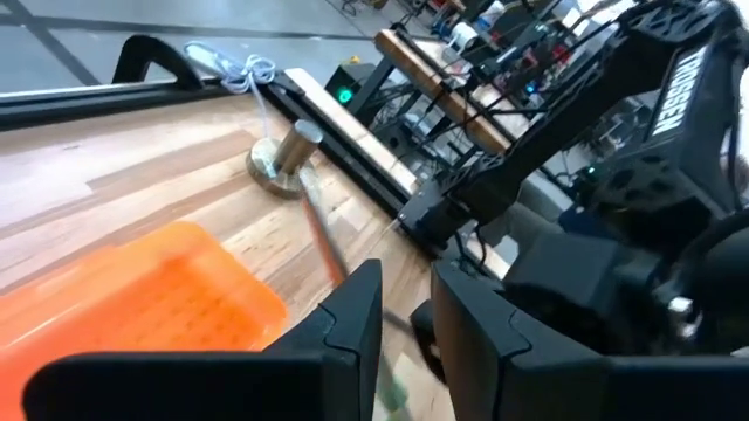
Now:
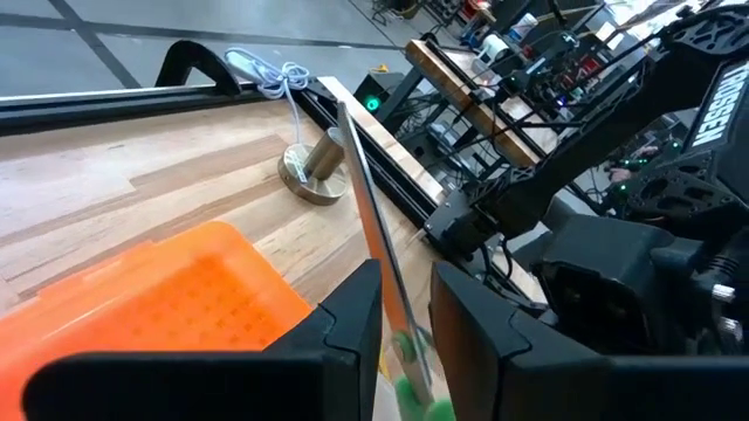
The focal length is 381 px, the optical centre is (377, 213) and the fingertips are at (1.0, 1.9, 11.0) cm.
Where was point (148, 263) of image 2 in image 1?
[108, 269]
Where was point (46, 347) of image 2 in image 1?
[4, 359]
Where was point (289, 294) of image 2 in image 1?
[263, 291]
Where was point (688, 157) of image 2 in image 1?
[650, 146]
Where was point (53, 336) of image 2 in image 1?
[10, 348]
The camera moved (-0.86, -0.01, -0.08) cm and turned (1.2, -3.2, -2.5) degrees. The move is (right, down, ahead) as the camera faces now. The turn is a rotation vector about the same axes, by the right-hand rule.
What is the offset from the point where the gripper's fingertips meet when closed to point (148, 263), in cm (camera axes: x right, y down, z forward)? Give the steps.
Match in image 1: (108, 269)
Lens distortion: small, but the shift is too small to rely on once the turn is undone
Depth by eye ≈ 29.0 cm
Right of the camera ≈ -17.7 cm
Down from the camera ≈ 3.8 cm
From the fingertips = (right, down, depth) - fingertips = (-17.7, 3.8, 29.0) - (1.0, 1.9, 11.0) = (-18.7, 1.9, 18.0) cm
If I closed now, would that point be between the fingertips? no
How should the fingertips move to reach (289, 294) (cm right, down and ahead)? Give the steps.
Match in image 1: (263, 291)
Lens distortion: small
Without the rotation = (263, 291) rotated by (-1.2, 3.2, 2.5) degrees = (282, 294)
Parallax in x = 282 - 289 = -7 px, too small to triangulate
Depth by eye ≈ 34.2 cm
Right of the camera = (x - centre x) × depth / focal length = (289 - 377) × 34.2 / 381 = -7.9 cm
Down from the camera = (y - centre y) × depth / focal length = (294 - 213) × 34.2 / 381 = 7.3 cm
From the fingertips = (right, down, depth) - fingertips = (-7.9, 7.3, 34.2) - (1.0, 1.9, 11.0) = (-8.9, 5.4, 23.2) cm
If I closed now, would that point be between the fingertips? no
